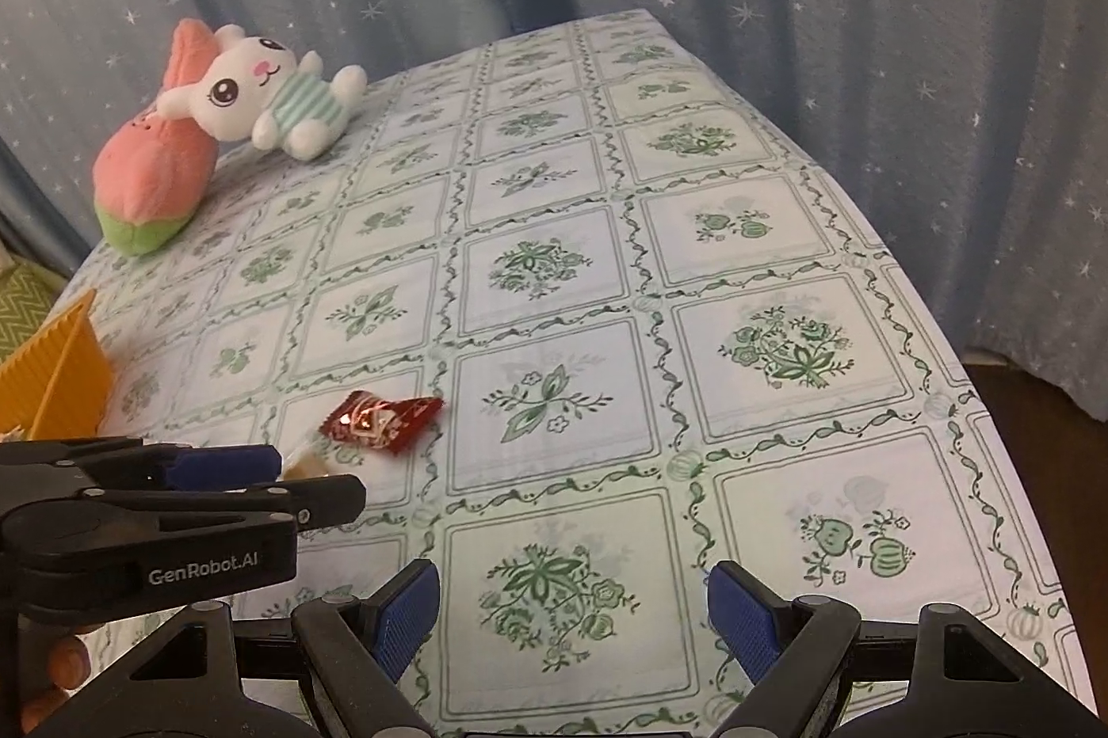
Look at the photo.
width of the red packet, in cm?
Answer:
2 cm.
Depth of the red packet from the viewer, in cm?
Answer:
24 cm.
